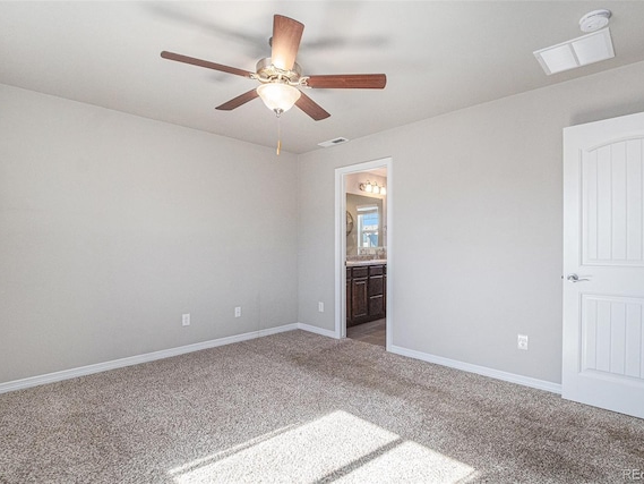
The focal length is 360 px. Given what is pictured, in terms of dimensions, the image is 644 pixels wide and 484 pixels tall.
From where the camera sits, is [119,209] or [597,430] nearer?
[597,430]

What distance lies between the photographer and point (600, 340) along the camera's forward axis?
98.9 inches

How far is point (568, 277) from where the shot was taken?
265 centimetres

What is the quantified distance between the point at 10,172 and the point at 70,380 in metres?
1.78

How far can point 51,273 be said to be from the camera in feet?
10.4

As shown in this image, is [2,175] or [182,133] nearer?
[2,175]

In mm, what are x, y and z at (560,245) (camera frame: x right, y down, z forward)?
(1877, 26, 2792)

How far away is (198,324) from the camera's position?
4091 mm

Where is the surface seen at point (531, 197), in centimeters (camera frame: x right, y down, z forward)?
(173, -36, 295)

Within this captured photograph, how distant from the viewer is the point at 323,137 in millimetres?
4260

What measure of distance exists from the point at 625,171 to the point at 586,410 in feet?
5.48

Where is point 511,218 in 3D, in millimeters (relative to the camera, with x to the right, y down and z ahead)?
(1625, -204, 3068)

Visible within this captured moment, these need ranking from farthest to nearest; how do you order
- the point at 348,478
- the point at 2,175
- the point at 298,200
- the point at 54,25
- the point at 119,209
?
the point at 298,200 → the point at 119,209 → the point at 2,175 → the point at 54,25 → the point at 348,478

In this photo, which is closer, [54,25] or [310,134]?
[54,25]

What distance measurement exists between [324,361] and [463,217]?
1.95 m

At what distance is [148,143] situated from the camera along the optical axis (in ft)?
12.2

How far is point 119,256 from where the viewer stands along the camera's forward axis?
139 inches

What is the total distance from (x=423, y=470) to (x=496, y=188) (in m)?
2.33

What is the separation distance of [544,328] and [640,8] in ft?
7.15

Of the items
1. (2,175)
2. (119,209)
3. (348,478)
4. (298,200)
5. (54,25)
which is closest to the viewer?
(348,478)

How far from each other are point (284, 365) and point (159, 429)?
1.35 meters

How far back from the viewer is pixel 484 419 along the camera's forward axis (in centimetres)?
238

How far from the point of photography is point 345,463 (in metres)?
1.95
